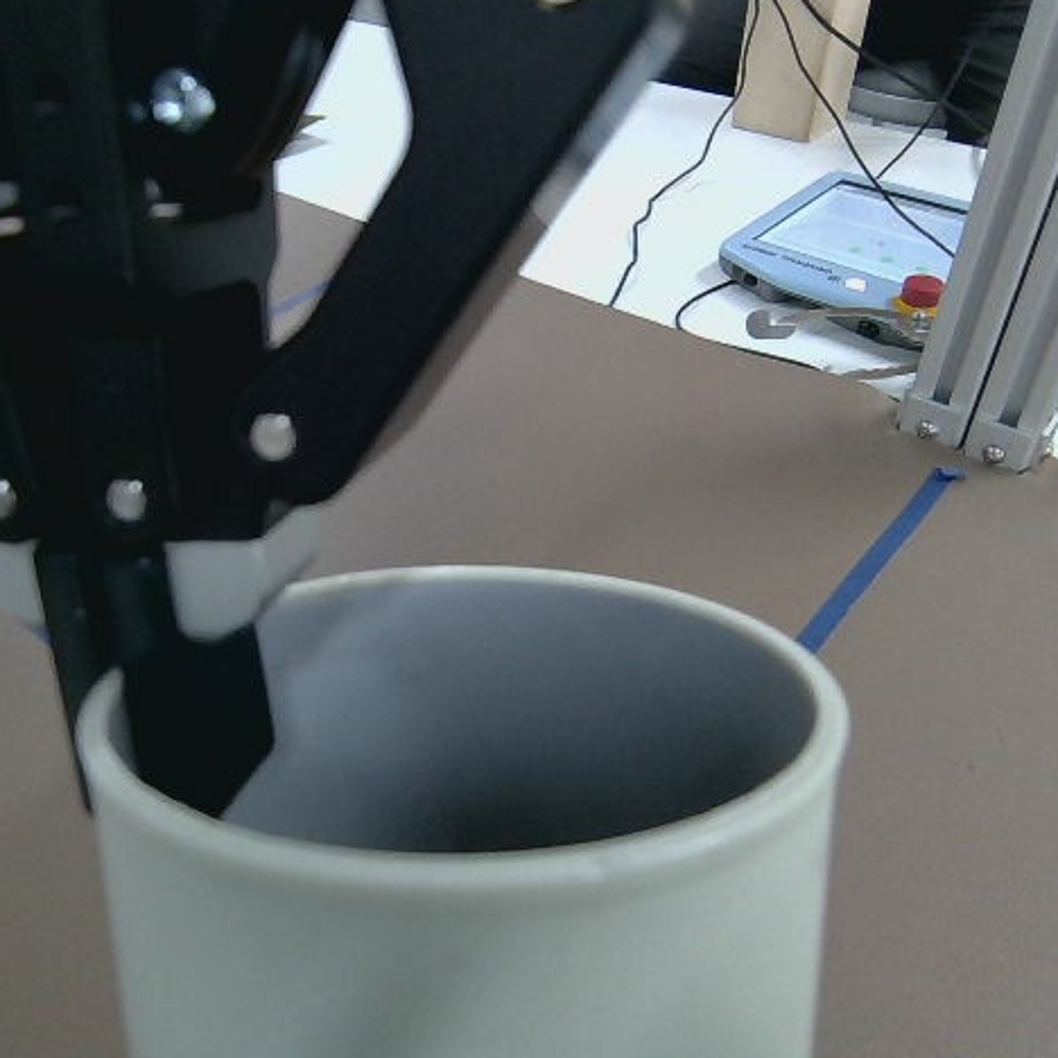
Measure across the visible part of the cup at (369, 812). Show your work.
Physical span ≈ 8.3 cm
Edges: (96, 812), (830, 812)
Apparent span = 830 − 96 = 734 px
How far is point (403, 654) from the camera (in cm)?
16.5
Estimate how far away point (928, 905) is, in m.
0.348
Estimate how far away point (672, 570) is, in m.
0.479
